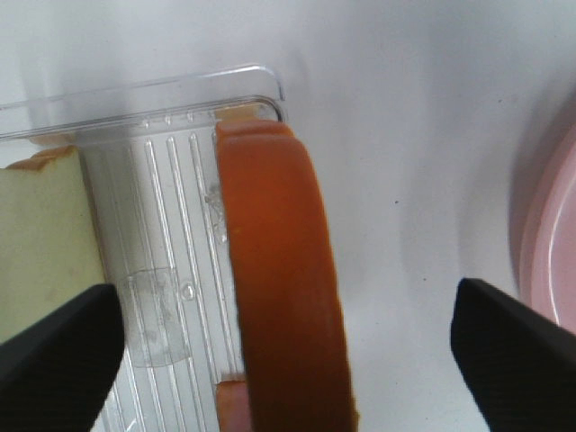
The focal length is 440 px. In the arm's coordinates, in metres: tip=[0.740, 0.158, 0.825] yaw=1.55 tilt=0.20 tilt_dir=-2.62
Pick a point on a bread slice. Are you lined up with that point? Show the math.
Bread slice: pixel (50, 261)
Where the gripper would land: (285, 313)
Gap right in the picture: about -0.100 m
Gap up in the picture: about -0.008 m, ignoring height (the point only appears above the landing spot because of the viewpoint)
Picture right, in the arm's axes = (cos(yaw), sin(yaw)) = (cos(1.55), sin(1.55)) = (0.021, 1.000)
Picture up, in the arm's axes = (-sin(yaw), cos(yaw)) = (-1.000, 0.021)
Move = gap right * picture right + gap up * picture up = -0.100 * (0.021, 1.000) + (-0.008) * (-1.000, 0.021) = (0.006, -0.100) m
New position = tip + move = (0.740, 0.158) + (0.006, -0.100) = (0.746, 0.058) m
Length of the move = sqrt(0.006^2 + (-0.100)^2) = 0.100 m
Lined up (within 0.02 m)? 0.100 >= 0.02, so no
